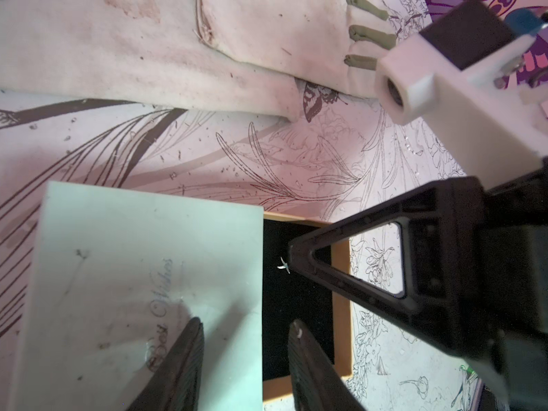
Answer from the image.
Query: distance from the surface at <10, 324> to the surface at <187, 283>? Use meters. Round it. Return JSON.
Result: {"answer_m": 0.07}
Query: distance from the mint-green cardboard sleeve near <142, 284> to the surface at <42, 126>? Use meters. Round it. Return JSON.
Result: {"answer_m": 0.09}
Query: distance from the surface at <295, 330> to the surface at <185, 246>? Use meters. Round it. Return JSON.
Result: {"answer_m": 0.05}
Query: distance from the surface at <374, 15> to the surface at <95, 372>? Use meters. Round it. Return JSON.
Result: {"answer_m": 0.37}
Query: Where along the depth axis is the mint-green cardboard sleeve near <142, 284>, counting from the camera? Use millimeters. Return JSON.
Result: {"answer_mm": 84}
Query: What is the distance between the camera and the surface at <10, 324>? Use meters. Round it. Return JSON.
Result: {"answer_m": 0.08}
